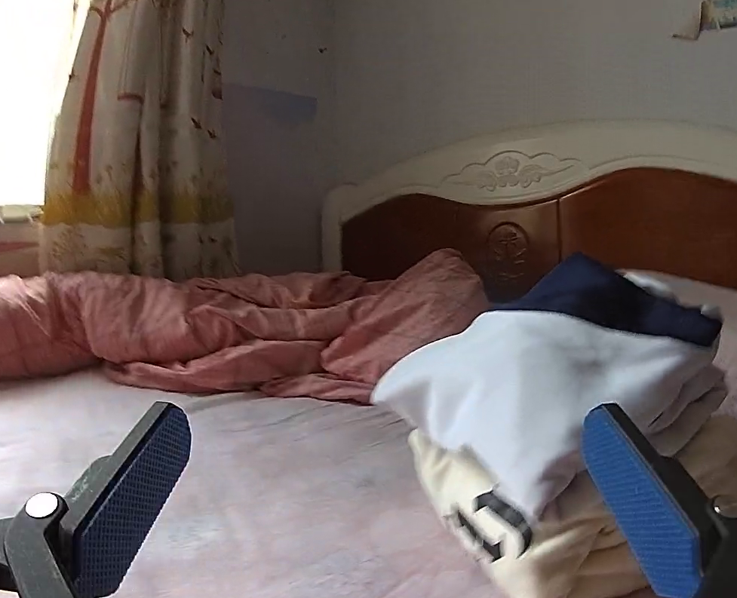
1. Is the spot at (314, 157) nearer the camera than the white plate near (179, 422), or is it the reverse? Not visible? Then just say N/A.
N/A
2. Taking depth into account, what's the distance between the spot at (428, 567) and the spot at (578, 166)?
Approx. 978 millimetres
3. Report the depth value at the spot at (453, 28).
Approx. 1271 millimetres
